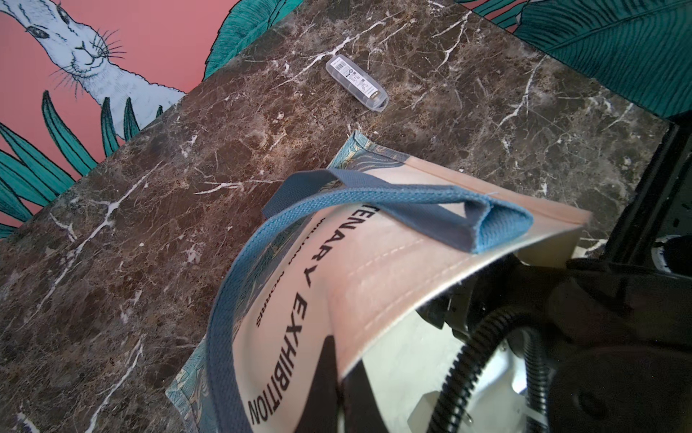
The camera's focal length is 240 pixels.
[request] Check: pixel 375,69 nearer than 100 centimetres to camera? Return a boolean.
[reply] true
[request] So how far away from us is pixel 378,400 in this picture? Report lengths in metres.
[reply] 0.274 metres
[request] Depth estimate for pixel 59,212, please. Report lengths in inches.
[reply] 15.6 inches
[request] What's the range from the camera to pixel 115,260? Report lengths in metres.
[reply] 0.372 metres
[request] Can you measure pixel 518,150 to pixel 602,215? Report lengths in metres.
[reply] 0.156 metres
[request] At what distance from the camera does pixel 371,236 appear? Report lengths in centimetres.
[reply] 11.5 centimetres
